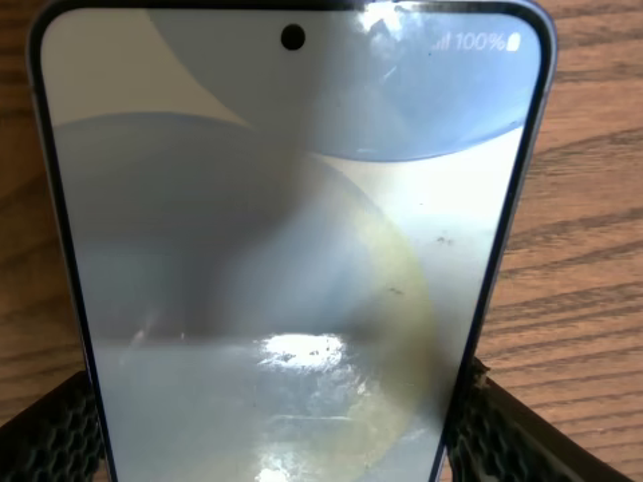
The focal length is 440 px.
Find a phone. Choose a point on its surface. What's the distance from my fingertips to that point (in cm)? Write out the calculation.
Where the fingertips would meet: at (253, 395), depth ~ 9.5 cm
Phone: at (288, 139), depth ~ 6.7 cm
Ahead = object depth - fingertip depth = 6.7 - 9.5 = -2.8 cm
Right of the fingertips ~ 0.6 cm
Down from the fingertips ~ -4.9 cm
Total distance = sqrt(ahead**2 + right**2 + down**2) = sqrt((-2.8)**2 + 0.6**2 + (-4.9)**2) = 5.7 cm
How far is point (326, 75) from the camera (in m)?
0.064
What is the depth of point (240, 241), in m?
0.074
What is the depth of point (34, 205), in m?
0.093
